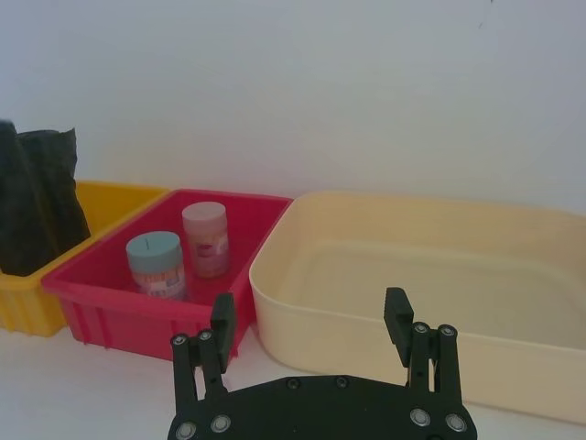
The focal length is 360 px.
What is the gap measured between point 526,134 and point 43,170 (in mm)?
584

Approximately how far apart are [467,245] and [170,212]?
398 millimetres

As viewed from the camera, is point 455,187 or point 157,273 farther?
point 455,187

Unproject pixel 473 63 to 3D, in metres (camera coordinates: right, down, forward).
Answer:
(0.215, -0.186, 0.427)

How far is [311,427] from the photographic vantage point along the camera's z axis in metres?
0.097

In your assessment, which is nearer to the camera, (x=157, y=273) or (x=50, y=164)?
(x=157, y=273)

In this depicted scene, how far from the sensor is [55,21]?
1.711 feet

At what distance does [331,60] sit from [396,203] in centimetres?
20.2

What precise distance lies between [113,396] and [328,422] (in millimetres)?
261

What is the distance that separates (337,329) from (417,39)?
1.175ft

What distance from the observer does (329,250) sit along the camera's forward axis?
0.494 m

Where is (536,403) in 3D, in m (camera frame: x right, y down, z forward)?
(0.177, 0.135, 0.261)

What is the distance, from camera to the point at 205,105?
20.49 inches

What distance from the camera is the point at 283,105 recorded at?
49.6 centimetres

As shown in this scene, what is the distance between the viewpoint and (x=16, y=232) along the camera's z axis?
41.0 centimetres

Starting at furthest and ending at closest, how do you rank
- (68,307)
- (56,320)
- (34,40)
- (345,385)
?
1. (34,40)
2. (56,320)
3. (68,307)
4. (345,385)

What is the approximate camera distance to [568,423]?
10.46 inches

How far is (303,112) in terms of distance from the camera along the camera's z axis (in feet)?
1.620

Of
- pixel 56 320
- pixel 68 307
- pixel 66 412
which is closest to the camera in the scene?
pixel 66 412

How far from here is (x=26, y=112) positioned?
1.948ft

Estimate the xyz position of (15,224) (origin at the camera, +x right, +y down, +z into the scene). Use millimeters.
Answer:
(-316, 5, 407)

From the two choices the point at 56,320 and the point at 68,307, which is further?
the point at 56,320

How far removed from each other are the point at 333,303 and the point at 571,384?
21.1 cm
